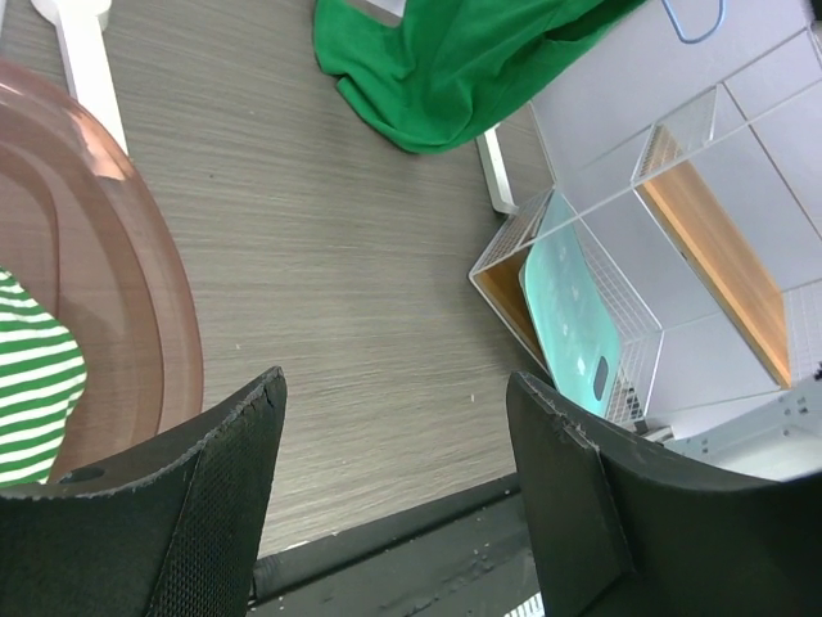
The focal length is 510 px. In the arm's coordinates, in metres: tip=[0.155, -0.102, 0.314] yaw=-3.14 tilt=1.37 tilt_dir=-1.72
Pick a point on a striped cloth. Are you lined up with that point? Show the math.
Striped cloth: pixel (41, 359)
Going straight down, the gripper lands at: (155, 480)
Error right in the image: about -0.088 m
Error up in the image: about 0.042 m
Image right, in the arm's axes = (cos(yaw), sin(yaw)) = (cos(-3.14), sin(-3.14)) = (-1.000, -0.002)
Image up, in the arm's axes = (-sin(yaw), cos(yaw)) = (0.002, -1.000)
Move = error right * image right + error up * image up = -0.088 * (-1.000, -0.002) + 0.042 * (0.002, -1.000) = (0.088, -0.042) m
Goal = tip + move = (0.155, -0.102) + (0.088, -0.042) = (0.243, -0.144) m
Length of the move = sqrt(0.088^2 + (-0.042)^2) = 0.098 m
Lined up (within 0.02 m)? 0.098 >= 0.02, so no
